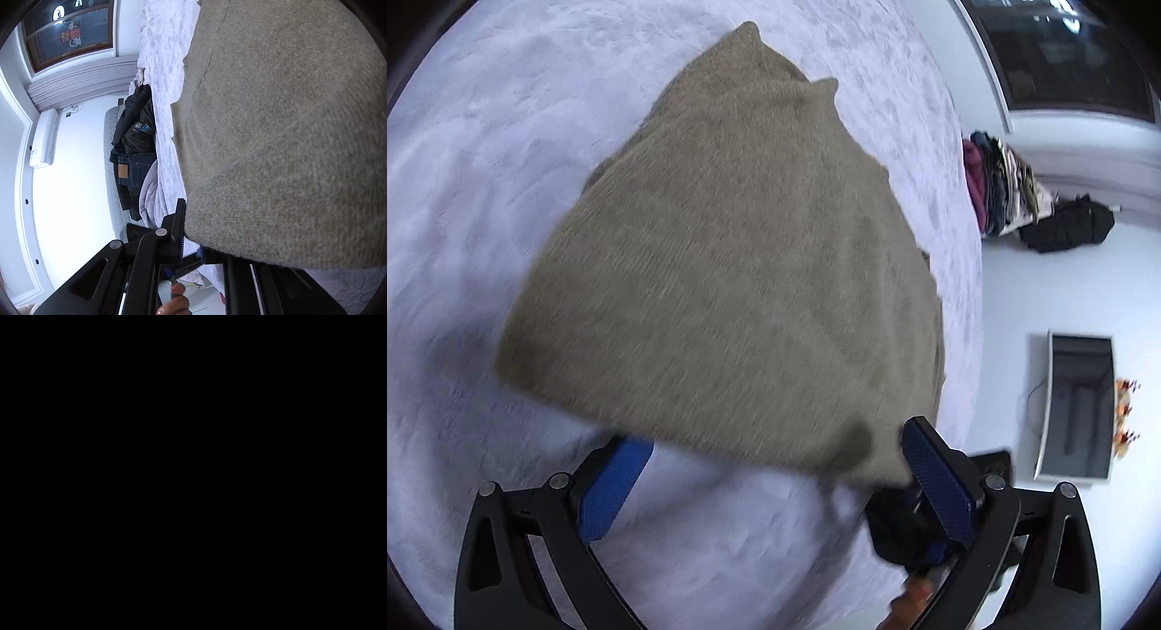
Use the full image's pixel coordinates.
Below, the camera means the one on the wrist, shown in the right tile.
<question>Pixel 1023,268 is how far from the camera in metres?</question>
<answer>roughly 1.392 m</answer>
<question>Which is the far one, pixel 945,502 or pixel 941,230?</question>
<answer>pixel 941,230</answer>
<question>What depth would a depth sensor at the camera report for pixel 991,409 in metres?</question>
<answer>roughly 1.154 m</answer>
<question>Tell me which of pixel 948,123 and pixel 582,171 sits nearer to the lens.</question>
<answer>pixel 582,171</answer>
